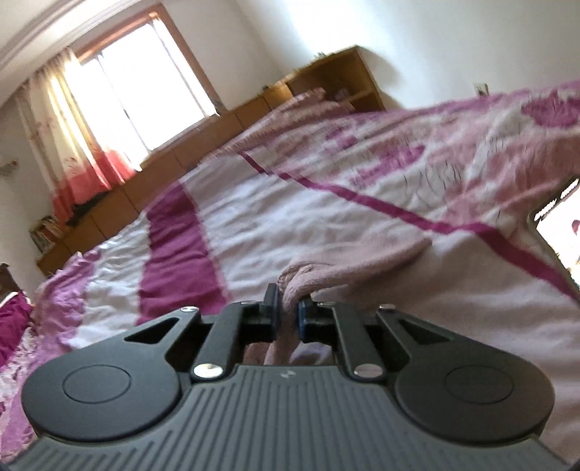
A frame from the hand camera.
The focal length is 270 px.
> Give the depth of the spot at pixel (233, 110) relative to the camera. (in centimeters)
219.5 cm.
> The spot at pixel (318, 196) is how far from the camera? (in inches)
15.4 in.
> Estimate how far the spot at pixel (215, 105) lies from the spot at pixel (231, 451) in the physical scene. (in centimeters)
262.8 cm.
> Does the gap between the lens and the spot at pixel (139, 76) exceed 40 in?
Yes.
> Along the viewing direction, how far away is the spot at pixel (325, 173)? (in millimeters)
462 mm.
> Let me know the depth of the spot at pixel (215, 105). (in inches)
90.2 in.
